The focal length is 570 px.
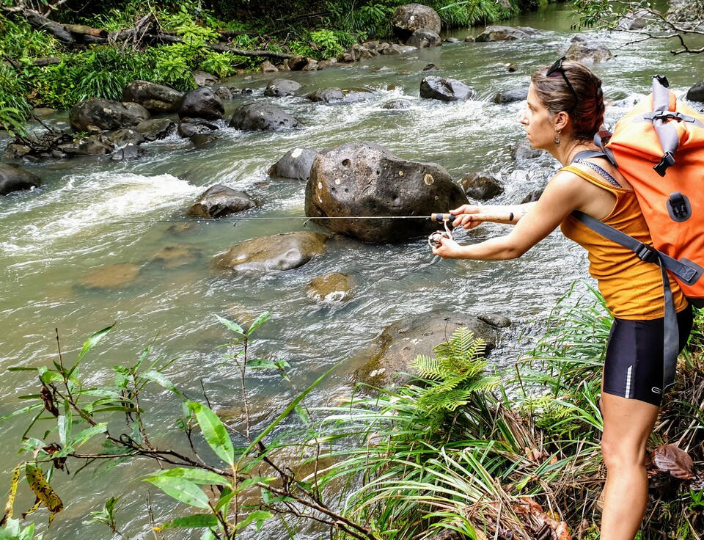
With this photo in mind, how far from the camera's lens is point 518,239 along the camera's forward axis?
2121 mm

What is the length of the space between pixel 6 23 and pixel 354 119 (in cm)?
785

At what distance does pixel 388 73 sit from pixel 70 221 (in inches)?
410

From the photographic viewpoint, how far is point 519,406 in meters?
2.95

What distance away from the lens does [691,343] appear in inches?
117

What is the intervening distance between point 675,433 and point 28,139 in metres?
11.5

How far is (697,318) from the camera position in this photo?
10.1 feet

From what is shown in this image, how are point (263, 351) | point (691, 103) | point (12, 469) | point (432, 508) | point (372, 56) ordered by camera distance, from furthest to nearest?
point (372, 56), point (691, 103), point (263, 351), point (12, 469), point (432, 508)

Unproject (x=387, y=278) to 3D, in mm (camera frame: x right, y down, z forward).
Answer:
(353, 84, 5672)

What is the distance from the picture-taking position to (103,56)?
562 inches

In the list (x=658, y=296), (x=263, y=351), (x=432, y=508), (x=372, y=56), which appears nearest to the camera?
(x=658, y=296)

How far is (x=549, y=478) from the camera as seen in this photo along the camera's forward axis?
94.7 inches

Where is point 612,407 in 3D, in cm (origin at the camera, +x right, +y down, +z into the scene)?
(91, 48, 199)

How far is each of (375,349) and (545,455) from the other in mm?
2007

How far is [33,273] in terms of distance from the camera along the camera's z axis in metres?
6.42

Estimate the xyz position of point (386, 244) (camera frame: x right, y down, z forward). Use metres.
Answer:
(0.38, -0.28, 6.37)

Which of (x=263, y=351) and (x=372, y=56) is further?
(x=372, y=56)

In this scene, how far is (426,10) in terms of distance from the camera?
2134 cm

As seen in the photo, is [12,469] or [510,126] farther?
[510,126]

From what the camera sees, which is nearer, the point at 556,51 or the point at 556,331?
the point at 556,331

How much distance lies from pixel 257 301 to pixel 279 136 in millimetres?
6105

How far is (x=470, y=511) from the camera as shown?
2188 millimetres

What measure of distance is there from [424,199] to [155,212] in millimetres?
3846
